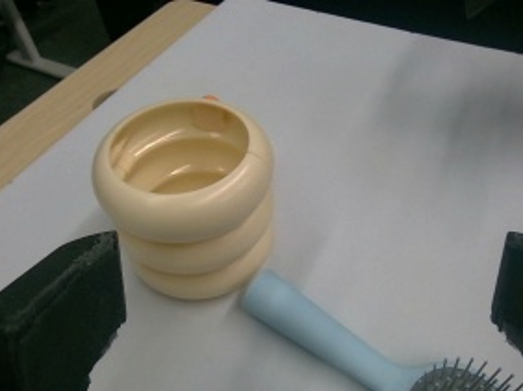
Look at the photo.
right or left: where does the handle at pixel column 277, row 302 have to go to get to the cream container at pixel column 184, row 158? Left.
To land on the cream container at pixel column 184, row 158, should the handle at pixel column 277, row 302 move up or down on screen? Up.
Does the handle at pixel column 277, row 302 measure narrower than 1.1 cm? No.
